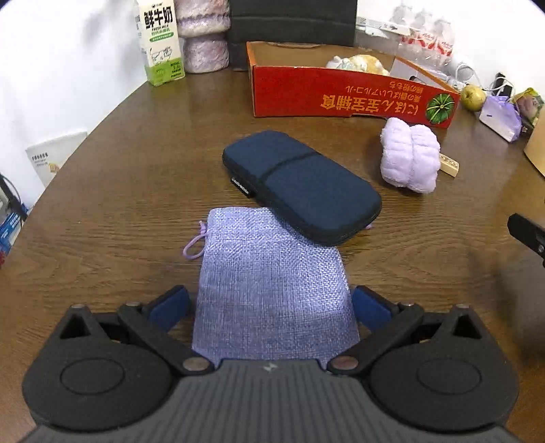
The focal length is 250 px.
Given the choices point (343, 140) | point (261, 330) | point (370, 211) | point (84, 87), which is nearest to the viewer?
point (261, 330)

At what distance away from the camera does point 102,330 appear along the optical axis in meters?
0.068

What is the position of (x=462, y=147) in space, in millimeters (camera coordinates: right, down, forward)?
(293, -121, 295)

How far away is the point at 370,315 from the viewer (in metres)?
0.114

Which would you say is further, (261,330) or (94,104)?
(94,104)

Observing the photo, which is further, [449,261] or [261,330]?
[449,261]

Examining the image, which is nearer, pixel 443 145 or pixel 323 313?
pixel 323 313

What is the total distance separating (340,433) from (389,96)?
364 mm

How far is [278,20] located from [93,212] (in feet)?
1.557

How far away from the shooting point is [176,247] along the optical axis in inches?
7.04

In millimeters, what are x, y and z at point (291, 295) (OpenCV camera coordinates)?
(12, 42, 151)

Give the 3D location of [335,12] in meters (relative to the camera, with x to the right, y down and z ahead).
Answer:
(0.127, -0.426, 0.358)

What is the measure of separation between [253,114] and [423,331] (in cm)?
30.5

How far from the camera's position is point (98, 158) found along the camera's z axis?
0.264m

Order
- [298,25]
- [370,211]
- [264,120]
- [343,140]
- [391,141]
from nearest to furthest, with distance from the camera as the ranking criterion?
1. [370,211]
2. [391,141]
3. [343,140]
4. [264,120]
5. [298,25]

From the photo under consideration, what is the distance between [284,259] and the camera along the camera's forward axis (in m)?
0.167

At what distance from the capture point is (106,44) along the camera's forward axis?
0.453m

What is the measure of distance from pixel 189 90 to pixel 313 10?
296mm

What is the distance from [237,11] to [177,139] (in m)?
0.338

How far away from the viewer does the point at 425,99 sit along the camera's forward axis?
0.287 metres

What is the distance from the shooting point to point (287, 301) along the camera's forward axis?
0.148 m

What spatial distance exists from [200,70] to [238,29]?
0.125m

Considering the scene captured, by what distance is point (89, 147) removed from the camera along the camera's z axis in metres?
0.288
